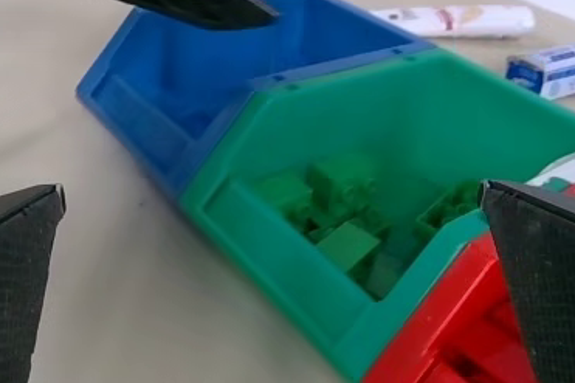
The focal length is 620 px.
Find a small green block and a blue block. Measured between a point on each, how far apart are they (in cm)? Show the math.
Small green block: at (349, 247), depth ≈ 27.0 cm
Blue block: at (169, 84), depth ≈ 38.4 cm
Gap across the image ≈ 12.5 cm
Depth gap = 38.4 - 27.0 = 11.4 cm
Distance = √(gap across the image² + depth gap²) = √(12.5² + 11.4²) = 16.9 cm
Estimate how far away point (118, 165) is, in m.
0.360
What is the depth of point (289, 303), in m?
0.250
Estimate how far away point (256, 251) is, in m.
0.267
